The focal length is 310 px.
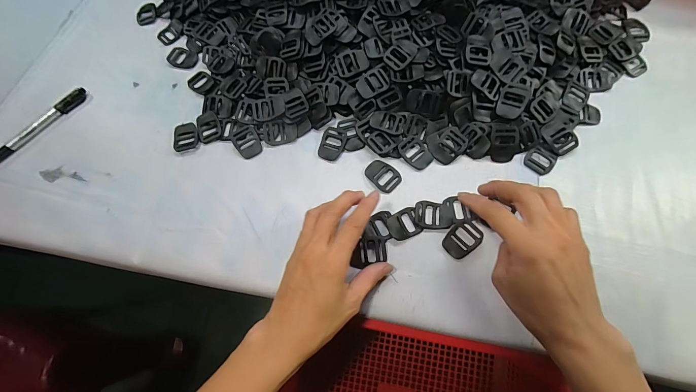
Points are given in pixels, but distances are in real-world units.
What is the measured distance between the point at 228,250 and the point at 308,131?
16.1 centimetres

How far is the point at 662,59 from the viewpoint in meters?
0.39

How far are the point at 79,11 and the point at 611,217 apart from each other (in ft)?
2.52

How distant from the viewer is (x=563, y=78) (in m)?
0.37

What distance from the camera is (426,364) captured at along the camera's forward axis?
39.5 centimetres

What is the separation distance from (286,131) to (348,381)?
12.65 inches

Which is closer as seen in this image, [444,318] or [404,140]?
[444,318]

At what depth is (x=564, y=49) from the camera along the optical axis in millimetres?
374

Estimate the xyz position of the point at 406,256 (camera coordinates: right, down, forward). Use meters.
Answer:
(0.059, 0.060, 0.311)

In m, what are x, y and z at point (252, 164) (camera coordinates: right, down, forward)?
(-0.110, -0.036, 0.358)

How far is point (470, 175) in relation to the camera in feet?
1.11

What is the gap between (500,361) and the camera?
38.6cm

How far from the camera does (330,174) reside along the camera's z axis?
1.141ft

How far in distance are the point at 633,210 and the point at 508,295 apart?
0.20 meters

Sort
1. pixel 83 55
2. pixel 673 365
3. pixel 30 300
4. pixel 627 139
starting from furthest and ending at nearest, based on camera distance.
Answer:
pixel 30 300 > pixel 83 55 > pixel 627 139 > pixel 673 365

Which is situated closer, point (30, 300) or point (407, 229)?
point (407, 229)

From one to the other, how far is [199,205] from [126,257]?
0.09 meters

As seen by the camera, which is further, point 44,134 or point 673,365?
point 44,134

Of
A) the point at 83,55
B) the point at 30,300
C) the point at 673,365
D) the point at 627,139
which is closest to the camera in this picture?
the point at 673,365

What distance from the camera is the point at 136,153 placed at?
37.2 centimetres

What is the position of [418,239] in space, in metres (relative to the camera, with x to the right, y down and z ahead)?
(0.072, 0.045, 0.316)

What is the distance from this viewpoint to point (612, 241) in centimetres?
31.2

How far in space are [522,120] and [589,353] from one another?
0.23 metres
